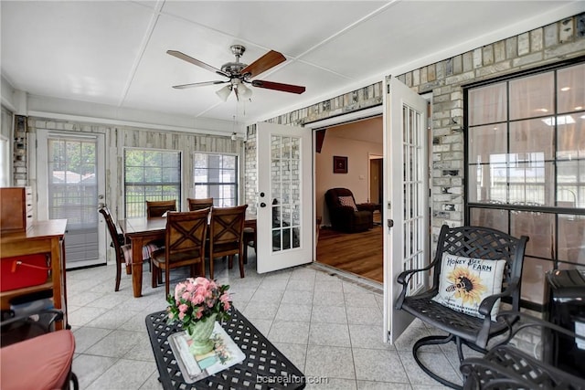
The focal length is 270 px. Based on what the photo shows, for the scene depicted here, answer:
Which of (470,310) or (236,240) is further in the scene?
(236,240)

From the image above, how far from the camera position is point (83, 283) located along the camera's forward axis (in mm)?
3332

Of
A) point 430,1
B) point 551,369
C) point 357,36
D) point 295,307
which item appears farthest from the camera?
point 295,307

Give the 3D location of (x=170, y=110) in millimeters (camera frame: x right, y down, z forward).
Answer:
(-2054, -1415, 4500)

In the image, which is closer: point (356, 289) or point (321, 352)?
point (321, 352)

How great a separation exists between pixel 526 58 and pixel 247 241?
3.59 meters

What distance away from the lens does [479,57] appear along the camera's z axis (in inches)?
88.7

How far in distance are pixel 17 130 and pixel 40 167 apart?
1.70 ft

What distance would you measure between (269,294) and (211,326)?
5.69 feet

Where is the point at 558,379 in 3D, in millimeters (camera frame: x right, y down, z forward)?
(1013, 702, 1017)

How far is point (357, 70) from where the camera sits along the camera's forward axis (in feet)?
9.60

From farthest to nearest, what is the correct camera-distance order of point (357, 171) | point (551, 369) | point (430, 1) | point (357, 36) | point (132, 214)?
1. point (357, 171)
2. point (132, 214)
3. point (357, 36)
4. point (430, 1)
5. point (551, 369)

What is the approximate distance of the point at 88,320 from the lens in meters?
2.44

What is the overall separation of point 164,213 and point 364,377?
375 cm

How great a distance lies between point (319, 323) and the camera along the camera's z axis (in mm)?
2383

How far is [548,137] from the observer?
1994 millimetres

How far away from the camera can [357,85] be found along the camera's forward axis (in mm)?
3258

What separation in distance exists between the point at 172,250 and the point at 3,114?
2593mm

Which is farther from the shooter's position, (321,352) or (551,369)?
(321,352)

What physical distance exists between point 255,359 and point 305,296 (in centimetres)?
172

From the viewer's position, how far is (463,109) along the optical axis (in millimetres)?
2393

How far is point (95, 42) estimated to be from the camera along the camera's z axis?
228 centimetres

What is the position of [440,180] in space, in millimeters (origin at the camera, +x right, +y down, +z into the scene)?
(1373, -136, 2486)
